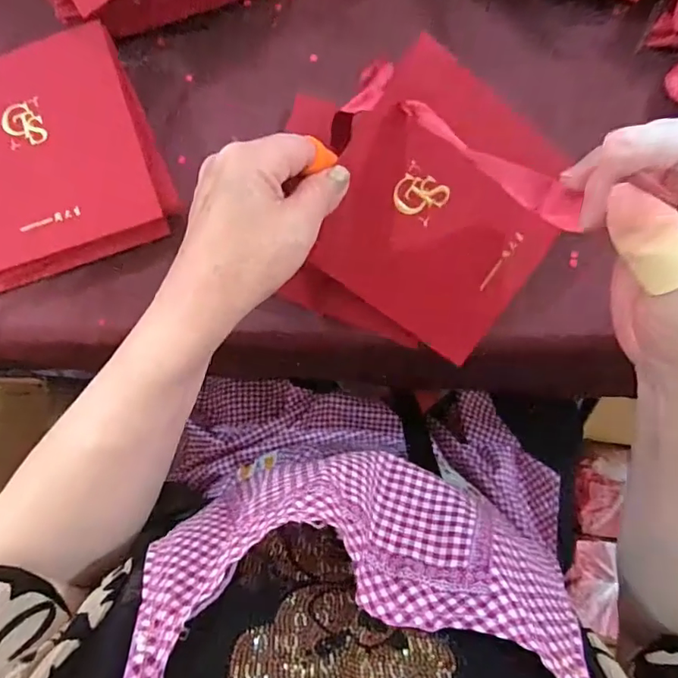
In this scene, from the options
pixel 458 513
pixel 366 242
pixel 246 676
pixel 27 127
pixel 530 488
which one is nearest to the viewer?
pixel 246 676

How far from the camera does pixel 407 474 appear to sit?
11.78 inches

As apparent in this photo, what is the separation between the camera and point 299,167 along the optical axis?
27.7cm

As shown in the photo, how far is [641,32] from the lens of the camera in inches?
14.17

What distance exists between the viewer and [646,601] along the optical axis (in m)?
0.303

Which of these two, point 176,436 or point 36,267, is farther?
point 36,267

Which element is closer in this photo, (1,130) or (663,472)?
(663,472)

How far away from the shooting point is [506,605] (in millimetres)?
224

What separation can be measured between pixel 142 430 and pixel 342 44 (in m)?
0.304

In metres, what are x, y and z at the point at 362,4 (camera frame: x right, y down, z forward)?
(0.018, -0.246, 0.383)

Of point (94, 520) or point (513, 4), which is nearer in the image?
point (94, 520)

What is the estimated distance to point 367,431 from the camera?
0.536 metres

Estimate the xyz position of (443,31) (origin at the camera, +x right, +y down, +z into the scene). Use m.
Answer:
(0.075, -0.222, 0.377)

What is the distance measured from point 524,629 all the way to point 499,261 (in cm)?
20.2

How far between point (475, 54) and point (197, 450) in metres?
0.416

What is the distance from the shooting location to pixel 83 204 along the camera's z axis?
0.347 metres

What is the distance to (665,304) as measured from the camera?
0.212 meters

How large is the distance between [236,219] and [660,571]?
0.299 m

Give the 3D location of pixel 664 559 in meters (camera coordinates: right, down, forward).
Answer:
(0.181, 0.122, 0.290)

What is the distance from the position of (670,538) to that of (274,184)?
0.283 m

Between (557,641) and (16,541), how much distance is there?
0.888 ft

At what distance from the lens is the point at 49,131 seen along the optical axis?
34.7 cm

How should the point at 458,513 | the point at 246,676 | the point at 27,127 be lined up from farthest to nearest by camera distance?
the point at 27,127 → the point at 458,513 → the point at 246,676
